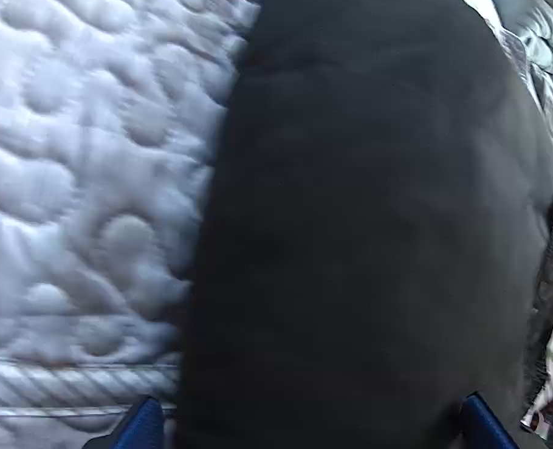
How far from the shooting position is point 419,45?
11.3cm

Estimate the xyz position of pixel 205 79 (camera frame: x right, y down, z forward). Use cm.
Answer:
(-2.7, -5.5, 13.1)

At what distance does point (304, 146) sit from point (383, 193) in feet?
0.081

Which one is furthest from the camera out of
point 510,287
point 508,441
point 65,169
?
point 510,287

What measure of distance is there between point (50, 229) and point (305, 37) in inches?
3.82

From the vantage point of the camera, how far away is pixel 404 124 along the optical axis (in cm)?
10.3

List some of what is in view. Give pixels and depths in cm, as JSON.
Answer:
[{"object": "quilted grey mattress", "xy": [8, 149], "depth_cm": 8.1}]

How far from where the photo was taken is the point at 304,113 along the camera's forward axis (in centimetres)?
10.5

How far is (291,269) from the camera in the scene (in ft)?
0.305

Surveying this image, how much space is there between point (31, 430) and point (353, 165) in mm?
117

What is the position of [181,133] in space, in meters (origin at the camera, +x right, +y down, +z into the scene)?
(-0.032, -0.032, 0.123)

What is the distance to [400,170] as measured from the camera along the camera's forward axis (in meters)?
0.098

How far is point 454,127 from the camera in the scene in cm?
10.8

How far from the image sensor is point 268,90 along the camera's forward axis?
0.112m

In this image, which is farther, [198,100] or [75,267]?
[198,100]

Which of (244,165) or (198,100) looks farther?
(198,100)

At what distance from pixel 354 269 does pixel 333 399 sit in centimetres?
3.3

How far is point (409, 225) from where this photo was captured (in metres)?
0.096
